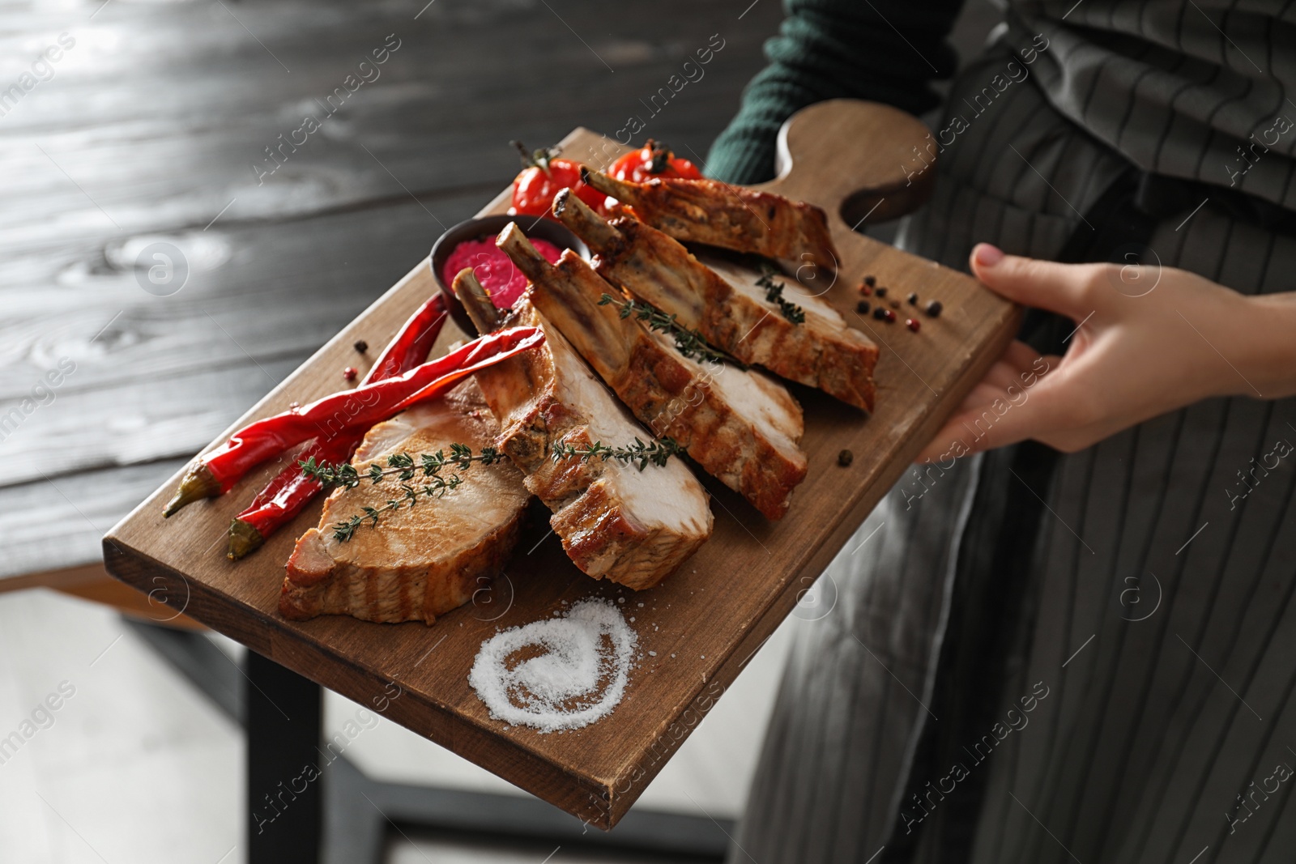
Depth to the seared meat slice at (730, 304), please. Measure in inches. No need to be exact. roughly 27 inches
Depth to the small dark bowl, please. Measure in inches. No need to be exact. roughly 28 inches
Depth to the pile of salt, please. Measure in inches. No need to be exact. roughly 24 inches
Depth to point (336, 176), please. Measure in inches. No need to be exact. roughly 34 inches
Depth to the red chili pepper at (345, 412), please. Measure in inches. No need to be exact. roughly 26 inches
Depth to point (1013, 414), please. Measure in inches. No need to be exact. roughly 29 inches
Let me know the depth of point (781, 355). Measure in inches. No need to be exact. roughly 27 inches
